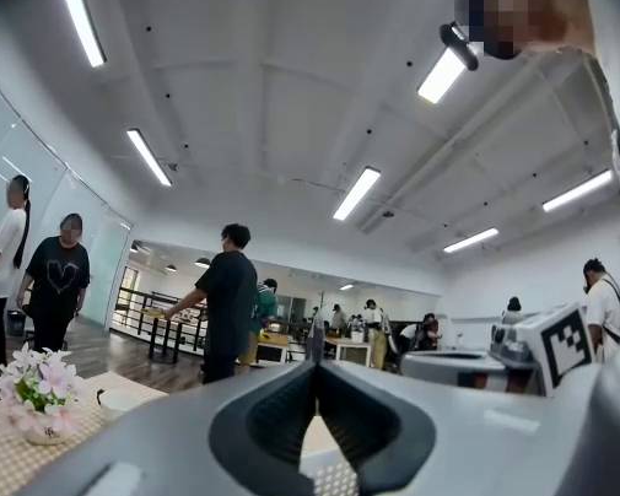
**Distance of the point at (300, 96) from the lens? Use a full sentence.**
The z-distance from the camera to the point at (300, 96) is 206.0 centimetres.

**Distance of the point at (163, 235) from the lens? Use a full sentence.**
The z-distance from the camera to the point at (163, 235) is 347.8 centimetres.

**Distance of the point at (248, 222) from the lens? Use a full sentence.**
The z-distance from the camera to the point at (248, 222) is 390.5 centimetres.

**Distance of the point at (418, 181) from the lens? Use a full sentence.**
The z-distance from the camera to the point at (418, 181) is 275.4 centimetres.

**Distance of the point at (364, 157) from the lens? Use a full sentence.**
The z-distance from the camera to the point at (364, 157) is 277.0 centimetres.

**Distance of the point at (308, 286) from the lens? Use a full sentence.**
The z-distance from the camera to the point at (308, 286) is 473.5 centimetres.

